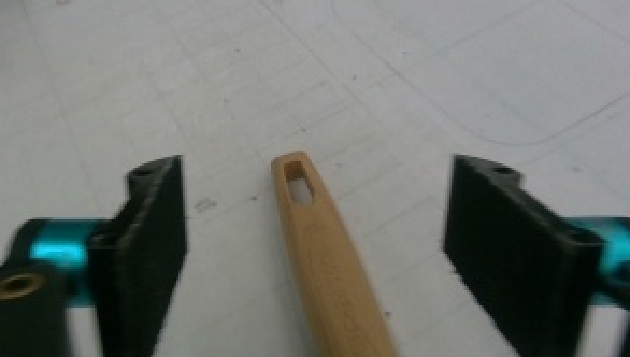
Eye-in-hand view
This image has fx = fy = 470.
proximity winner the spot at pixel (x=467, y=272) vs the spot at pixel (x=542, y=11) = spot at pixel (x=467, y=272)
depth separation the spot at pixel (x=136, y=254) to the spot at pixel (x=392, y=132) (millimeters) = 140
viewer distance to the spot at pixel (x=291, y=119) (millimeters) = 217
distance the spot at pixel (x=392, y=132) to the spot at pixel (x=467, y=272) (millimeters) = 116
the spot at pixel (x=308, y=63) z distance from camera (millimeters) = 239
the spot at pixel (x=3, y=181)–the spot at pixel (x=308, y=63) distance (millimeters) = 159
